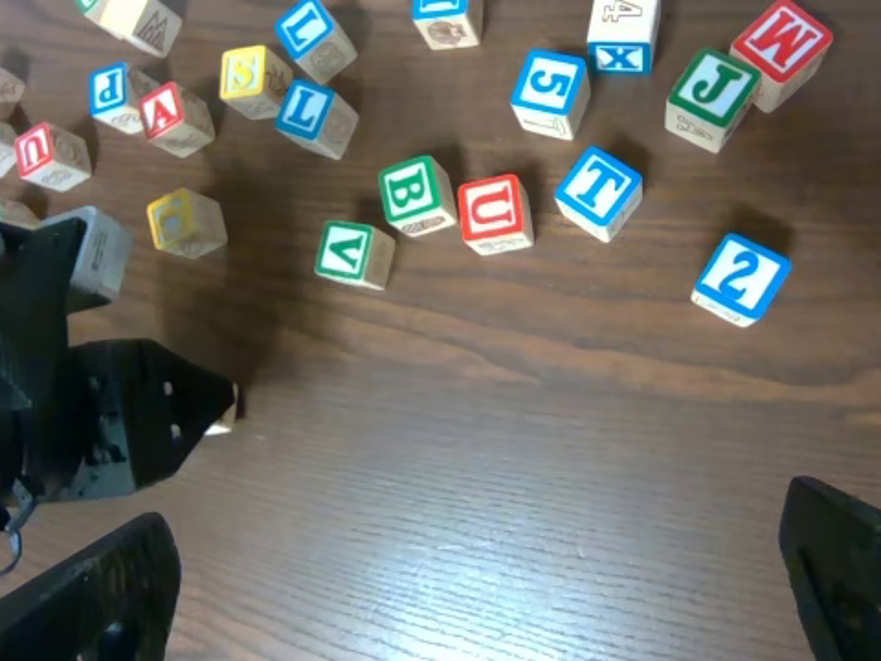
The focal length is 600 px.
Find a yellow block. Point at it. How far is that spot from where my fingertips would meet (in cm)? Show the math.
Where the fingertips would meet: at (457, 546), depth ~ 9.5 cm
Yellow block: at (241, 76), depth ~ 34.4 cm
Ahead = object depth - fingertip depth = 34.4 - 9.5 = 24.9 cm
Right of the fingertips ~ -12.6 cm
Down from the fingertips ~ -18.1 cm
Straight-line distance = sqrt(ahead**2 + right**2 + down**2) = sqrt(24.9**2 + (-12.6)**2 + (-18.1)**2) = 33.3 cm
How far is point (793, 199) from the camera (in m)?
0.277
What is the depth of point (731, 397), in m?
0.277
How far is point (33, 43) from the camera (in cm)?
44.5
